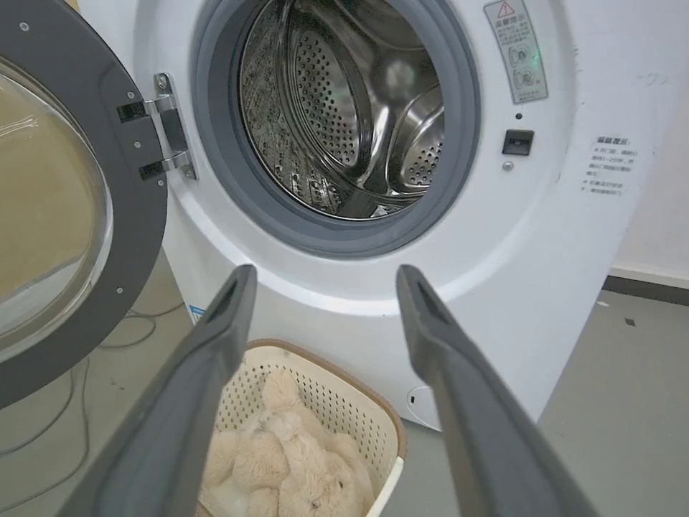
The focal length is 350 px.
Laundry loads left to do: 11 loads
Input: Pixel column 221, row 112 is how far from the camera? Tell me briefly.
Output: Maybe 43.5 cm.
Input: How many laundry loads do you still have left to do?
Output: I have 11 loads left to do.
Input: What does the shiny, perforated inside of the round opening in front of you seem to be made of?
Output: Metal
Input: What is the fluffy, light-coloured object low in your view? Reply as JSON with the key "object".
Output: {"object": "stuffed toy"}
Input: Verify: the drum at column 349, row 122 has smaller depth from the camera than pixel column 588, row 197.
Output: No
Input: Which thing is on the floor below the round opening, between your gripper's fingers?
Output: A cream basket
